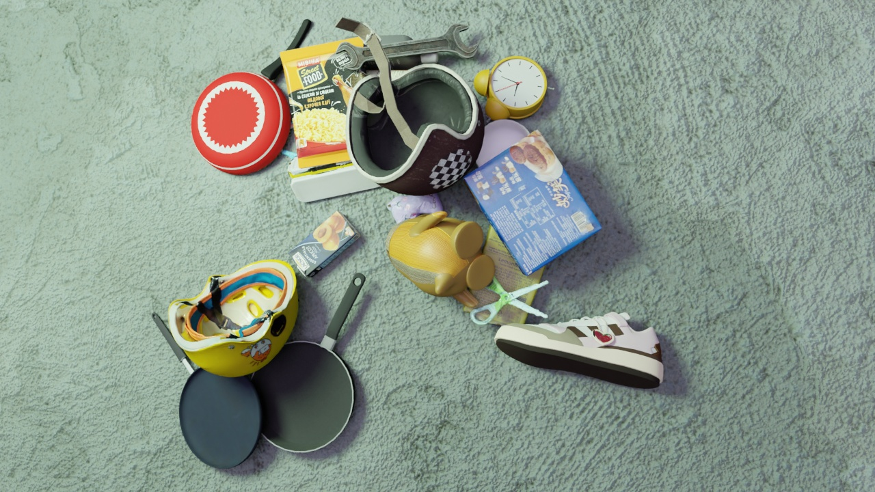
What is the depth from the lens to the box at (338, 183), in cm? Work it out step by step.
Opposite edges: (296, 199), (375, 183)
True size across the line of sight ≈ 15.7 cm
Size in pixels = √((375 − 296)² + (199 − 183)²) = 81 px
Focal length ≈ 630 px
Distance from the camera = focal length × true size / size in pixels = 630 × 15.7 / 81 = 122.1 cm
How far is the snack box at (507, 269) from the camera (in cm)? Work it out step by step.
Opposite edges: (498, 236), (476, 318)
True size across the line of sight ≈ 15.7 cm
Size in pixels = √((498 − 476)² + (318 − 236)²) = 85 px
Distance from the camera = focal length × true size / size in pixels = 630 × 15.7 / 85 = 116.4 cm
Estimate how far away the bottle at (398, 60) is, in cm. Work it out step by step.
Opposite edges: (364, 68), (437, 56)
True size across the line of sight ≈ 14.5 cm
Size in pixels = √((437 − 364)² + (68 − 56)²) = 74 px
Distance from the camera = focal length × true size / size in pixels = 630 × 14.5 / 74 = 123.4 cm
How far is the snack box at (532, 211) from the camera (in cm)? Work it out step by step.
Opposite edges: (501, 152), (565, 252)
True size across the line of sight ≈ 20.8 cm
Size in pixels = √((565 − 501)² + (252 − 152)²) = 119 px
Distance from the camera = focal length × true size / size in pixels = 630 × 20.8 / 119 = 110.1 cm
